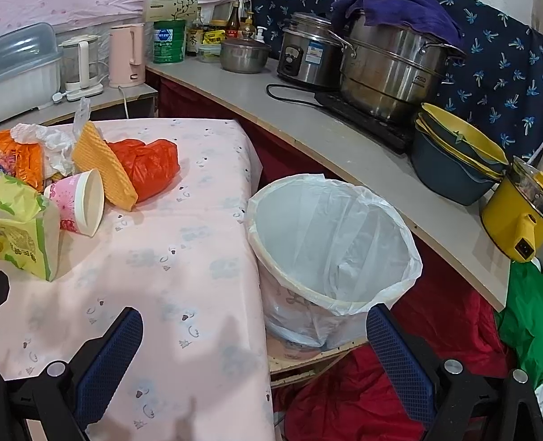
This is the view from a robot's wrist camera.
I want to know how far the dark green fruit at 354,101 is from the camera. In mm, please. not in this picture
